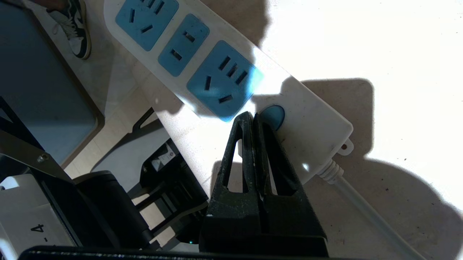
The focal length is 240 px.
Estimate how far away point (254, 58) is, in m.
0.134
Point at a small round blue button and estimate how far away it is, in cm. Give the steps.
Pixel: (273, 115)
Edge pixels: (266, 108), (282, 123)
Size in pixels = sqrt((282 - 266)^2 + (123 - 108)^2) = 22 px
Physical size: about 1.2 cm
Distance = focal length * physical size / size in pixels = 240 * 1.2 / 22 = 13.1 cm
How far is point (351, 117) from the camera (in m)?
0.137
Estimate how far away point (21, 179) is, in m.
0.278
